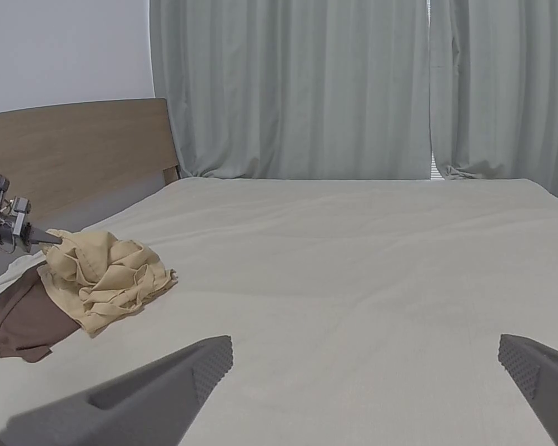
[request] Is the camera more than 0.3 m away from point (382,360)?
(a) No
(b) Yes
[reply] b
